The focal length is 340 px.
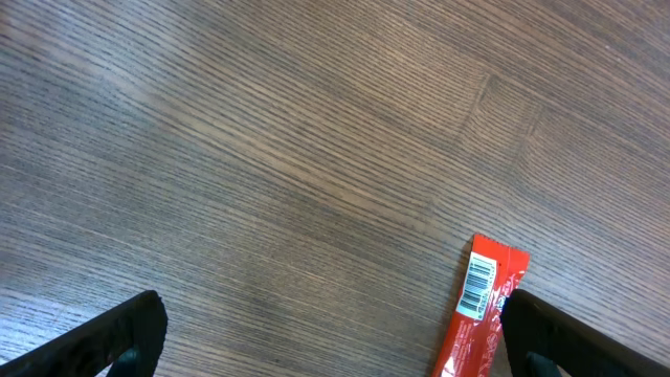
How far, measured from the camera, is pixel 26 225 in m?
0.146

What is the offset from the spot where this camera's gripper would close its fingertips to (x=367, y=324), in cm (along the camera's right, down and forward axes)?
(1.7, 3.6, 8.0)

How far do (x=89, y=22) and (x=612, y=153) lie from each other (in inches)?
10.89

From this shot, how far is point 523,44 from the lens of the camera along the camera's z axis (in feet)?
0.596

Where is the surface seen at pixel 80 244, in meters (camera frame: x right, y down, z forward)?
(-0.115, 0.025, 0.150)

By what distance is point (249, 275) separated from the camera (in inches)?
6.45

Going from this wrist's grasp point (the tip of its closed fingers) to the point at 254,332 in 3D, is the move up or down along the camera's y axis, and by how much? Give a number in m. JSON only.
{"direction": "down", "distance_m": 0.036}

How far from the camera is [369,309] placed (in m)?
0.175

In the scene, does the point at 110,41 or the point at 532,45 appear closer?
the point at 110,41

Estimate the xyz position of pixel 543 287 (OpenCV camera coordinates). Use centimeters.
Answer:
(11.8, 5.6, 19.2)

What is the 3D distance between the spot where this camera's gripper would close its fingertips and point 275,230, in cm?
7.6

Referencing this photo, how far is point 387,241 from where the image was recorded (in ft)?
0.573

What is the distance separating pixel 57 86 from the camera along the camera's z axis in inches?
5.71

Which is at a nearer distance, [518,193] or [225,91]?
[225,91]

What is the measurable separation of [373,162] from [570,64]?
126 millimetres

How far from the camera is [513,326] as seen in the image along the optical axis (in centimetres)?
9.1

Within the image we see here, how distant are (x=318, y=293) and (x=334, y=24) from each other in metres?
0.132

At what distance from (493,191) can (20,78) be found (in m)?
0.228

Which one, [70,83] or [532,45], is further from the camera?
[532,45]

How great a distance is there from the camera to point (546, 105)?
18.6 centimetres

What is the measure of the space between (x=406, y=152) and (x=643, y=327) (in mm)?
185

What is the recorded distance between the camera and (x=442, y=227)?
179mm

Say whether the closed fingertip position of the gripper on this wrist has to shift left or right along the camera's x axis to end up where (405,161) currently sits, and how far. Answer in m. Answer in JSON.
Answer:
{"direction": "right", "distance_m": 0.036}

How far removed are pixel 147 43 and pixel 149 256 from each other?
9.6cm

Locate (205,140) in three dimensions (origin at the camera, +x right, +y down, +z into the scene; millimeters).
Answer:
(-61, -23, 157)
